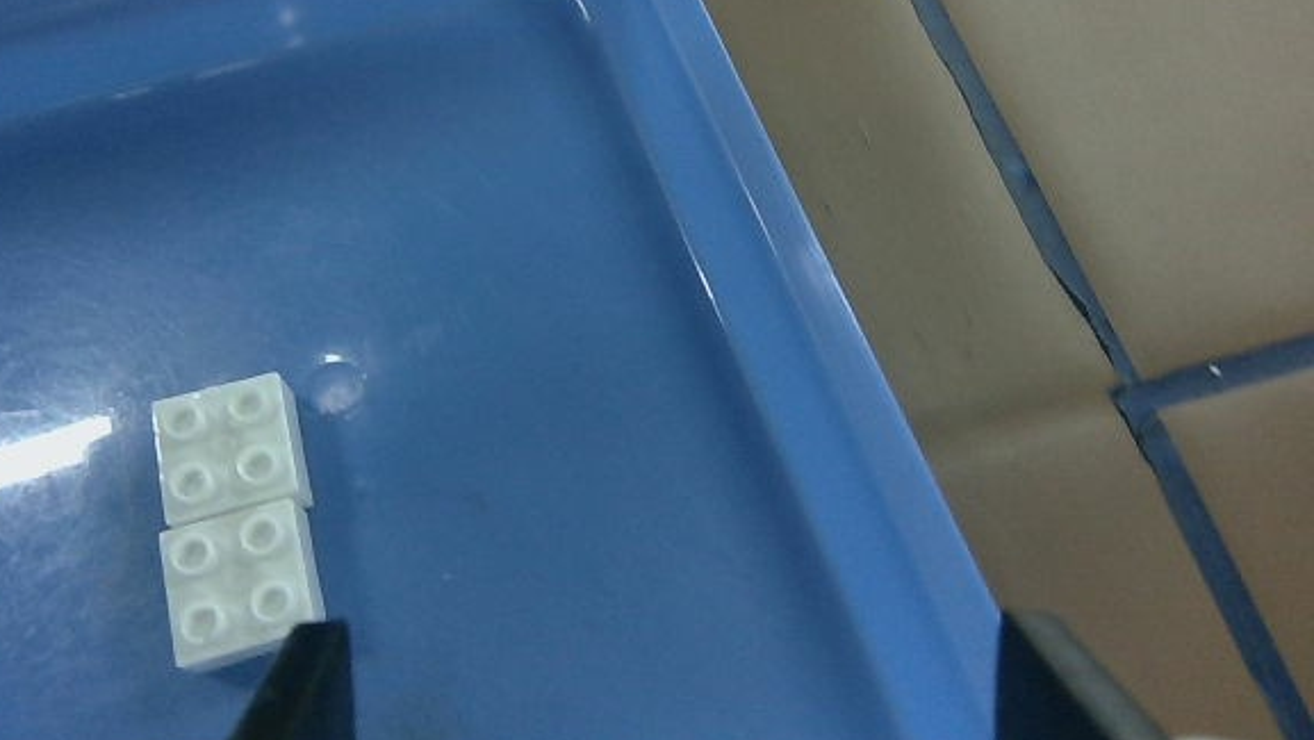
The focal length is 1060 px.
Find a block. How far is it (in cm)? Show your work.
Position in the image: (237, 568)
Opposite edges: (167, 599), (315, 570)
Span in the image = √((315 - 167)² + (599 - 570)²) = 151 px
Physical span ≈ 3.4 cm
Distance = focal length × physical span / span in the image = 1060 × 3.4 / 151 = 23.9 cm
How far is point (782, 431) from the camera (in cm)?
28.3
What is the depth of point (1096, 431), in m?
0.293
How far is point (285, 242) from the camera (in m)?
0.306
